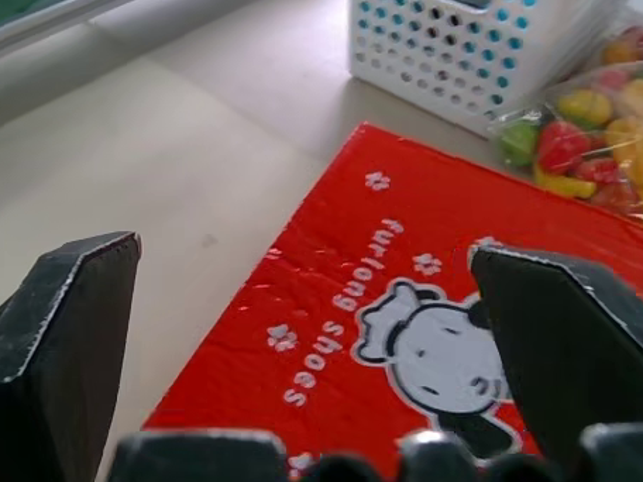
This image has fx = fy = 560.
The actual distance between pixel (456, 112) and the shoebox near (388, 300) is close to 22.9 cm.
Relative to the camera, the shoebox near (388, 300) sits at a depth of 22.4 cm.
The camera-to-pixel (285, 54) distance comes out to 49.1 cm.
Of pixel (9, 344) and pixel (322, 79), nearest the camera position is pixel (9, 344).
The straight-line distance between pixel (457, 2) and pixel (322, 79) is 13.2 cm.
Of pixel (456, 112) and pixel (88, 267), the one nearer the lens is pixel (88, 267).
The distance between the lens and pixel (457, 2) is 37.1 cm.
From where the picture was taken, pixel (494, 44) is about 36.4 cm away.
